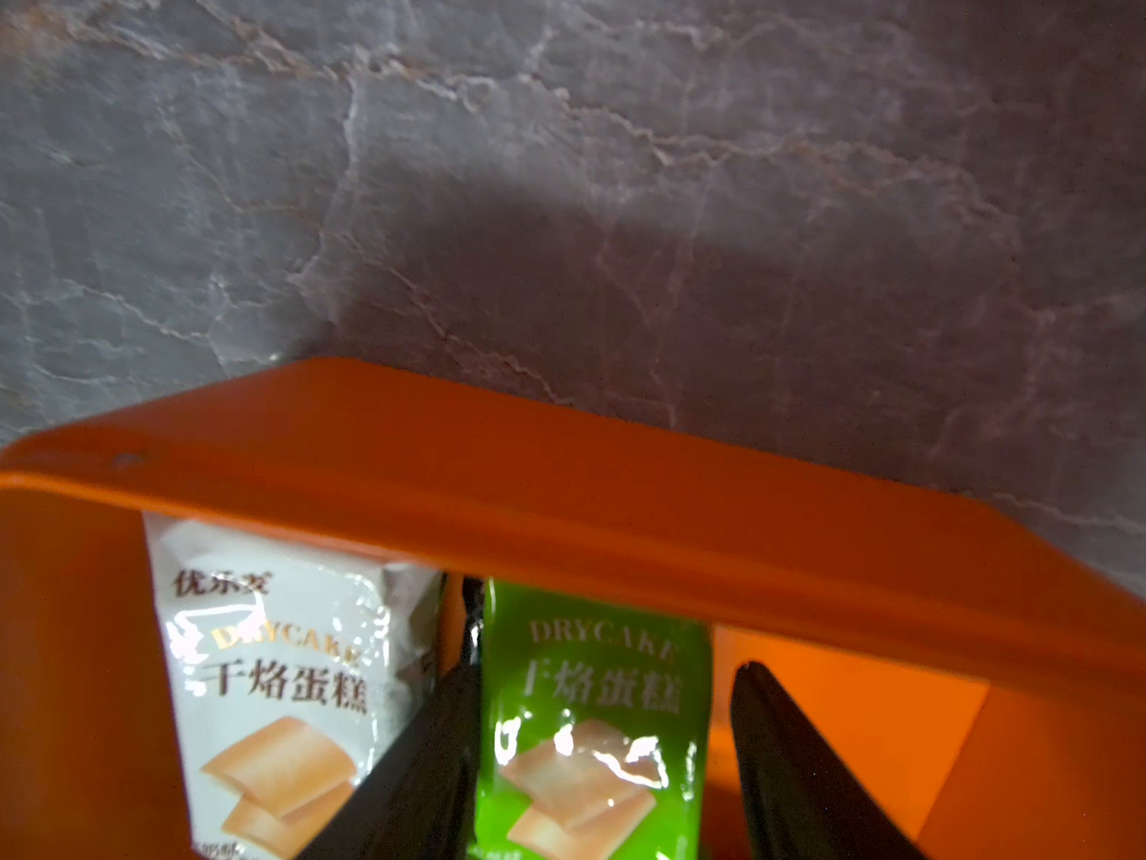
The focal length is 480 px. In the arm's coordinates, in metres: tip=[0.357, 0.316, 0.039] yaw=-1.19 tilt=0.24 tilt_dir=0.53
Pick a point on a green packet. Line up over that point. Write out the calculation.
Green packet: at (592, 673)
Going straight down, the gripper lands at: (603, 697)
Error right in the picture ≈ -0.001 m
Error up in the picture ≈ 0.010 m
Picture right, in the arm's axes = (cos(yaw), sin(yaw)) = (cos(-1.19), sin(-1.19)) = (0.372, -0.928)
Picture up, in the arm's axes = (-sin(yaw), cos(yaw)) = (0.928, 0.372)
Move = error right × picture right + error up × picture up = -0.001 × (0.372, -0.928) + 0.010 × (0.928, 0.372) = (0.009, 0.005) m
Target = tip + move = (0.357, 0.316) + (0.009, 0.005) = (0.366, 0.321) m
Distance to move = √(0.009² + 0.005²) = 0.010 m
Already lined up (within 0.02 m)? 0.010 < 0.02, so yes
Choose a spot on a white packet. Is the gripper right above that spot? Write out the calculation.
White packet: at (296, 631)
Going straight down, the gripper lands at: (603, 697)
Error right in the picture ≈ -0.055 m
Error up in the picture ≈ 0.016 m
Picture right, in the arm's axes = (cos(yaw), sin(yaw)) = (cos(-1.19), sin(-1.19)) = (0.372, -0.928)
Picture up, in the arm's axes = (-sin(yaw), cos(yaw)) = (0.928, 0.372)
Move = error right × picture right + error up × picture up = -0.055 × (0.372, -0.928) + 0.016 × (0.928, 0.372) = (-0.006, 0.057) m
Target = tip + move = (0.357, 0.316) + (-0.006, 0.057) = (0.351, 0.373) m
Distance to move = √((-0.006)² + 0.057²) = 0.057 m
Lined up (within 0.02 m)? 0.057 ≥ 0.02, so no
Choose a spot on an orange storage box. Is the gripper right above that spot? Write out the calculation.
Orange storage box: at (1041, 724)
Going straight down, the gripper lands at: (603, 697)
Error right in the picture ≈ 0.095 m
Error up in the picture ≈ -0.012 m
Picture right, in the arm's axes = (cos(yaw), sin(yaw)) = (cos(-1.19), sin(-1.19)) = (0.372, -0.928)
Picture up, in the arm's axes = (-sin(yaw), cos(yaw)) = (0.928, 0.372)
Move = error right × picture right + error up × picture up = 0.095 × (0.372, -0.928) + (-0.012) × (0.928, 0.372) = (0.024, -0.093) m
Target = tip + move = (0.357, 0.316) + (0.024, -0.093) = (0.381, 0.223) m
Distance to move = √(0.024² + (-0.093)²) = 0.096 m
Lined up (within 0.02 m)? 0.096 ≥ 0.02, so no
